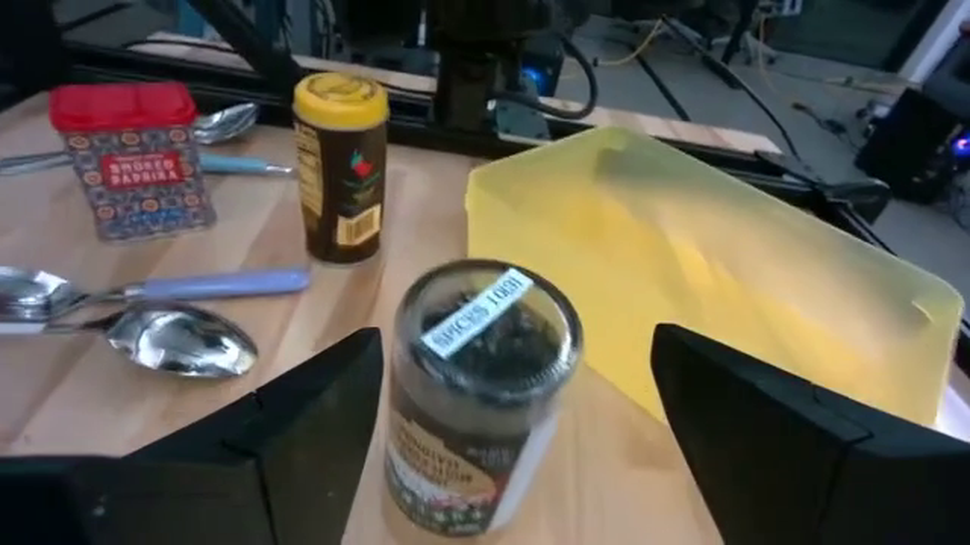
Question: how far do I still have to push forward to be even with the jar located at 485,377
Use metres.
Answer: 0.018 metres

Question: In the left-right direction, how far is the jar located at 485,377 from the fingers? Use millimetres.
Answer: 10 millimetres left

